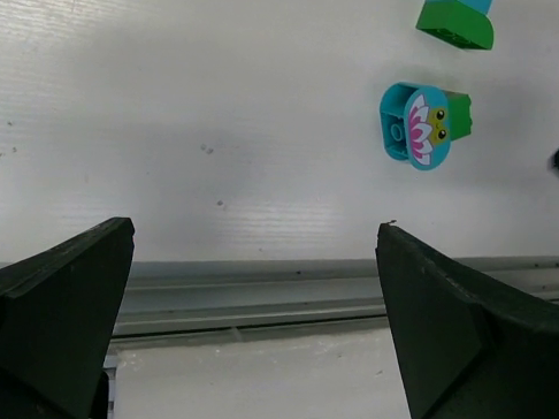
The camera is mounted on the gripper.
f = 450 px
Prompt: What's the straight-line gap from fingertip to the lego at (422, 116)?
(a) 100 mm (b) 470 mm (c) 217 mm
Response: c

